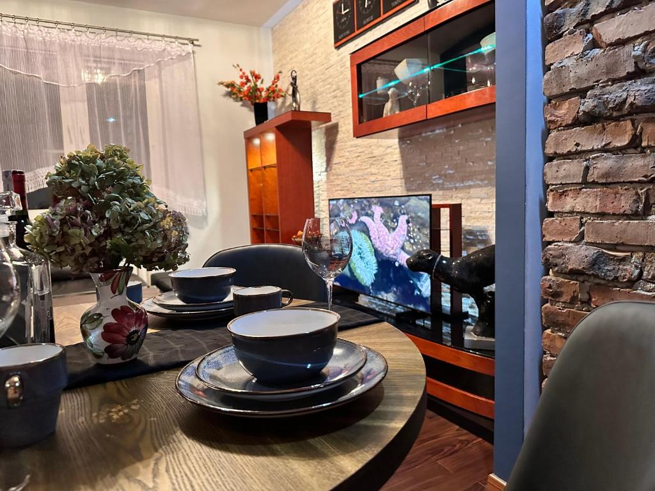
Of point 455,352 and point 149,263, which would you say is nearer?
point 149,263

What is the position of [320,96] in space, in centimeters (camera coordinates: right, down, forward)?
(-7, -136, 410)

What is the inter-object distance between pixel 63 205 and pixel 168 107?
4309mm

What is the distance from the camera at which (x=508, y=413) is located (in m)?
1.50

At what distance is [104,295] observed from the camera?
0.74 m

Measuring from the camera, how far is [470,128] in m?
2.48

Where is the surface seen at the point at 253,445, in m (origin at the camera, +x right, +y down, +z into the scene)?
(-0.08, 0.22, 0.49)

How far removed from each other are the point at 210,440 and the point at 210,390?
9 centimetres

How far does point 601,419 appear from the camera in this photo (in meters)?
0.57

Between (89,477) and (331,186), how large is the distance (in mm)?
3635

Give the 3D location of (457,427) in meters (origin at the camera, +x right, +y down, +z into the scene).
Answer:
(0.62, 0.86, 2.13)

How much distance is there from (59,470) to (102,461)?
4 centimetres

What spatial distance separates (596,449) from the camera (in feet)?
1.86

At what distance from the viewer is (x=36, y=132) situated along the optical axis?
409cm

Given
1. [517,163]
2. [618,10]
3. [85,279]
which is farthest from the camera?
[85,279]

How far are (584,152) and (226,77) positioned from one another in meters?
4.46

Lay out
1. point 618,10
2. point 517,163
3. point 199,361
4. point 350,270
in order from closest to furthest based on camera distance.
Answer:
point 199,361 → point 618,10 → point 517,163 → point 350,270

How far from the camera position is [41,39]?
408 centimetres

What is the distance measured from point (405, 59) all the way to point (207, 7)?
9.66ft

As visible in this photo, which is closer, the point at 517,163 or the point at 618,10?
the point at 618,10

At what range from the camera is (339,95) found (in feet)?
12.4

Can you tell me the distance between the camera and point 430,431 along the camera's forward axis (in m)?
2.10

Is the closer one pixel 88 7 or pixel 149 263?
pixel 149 263
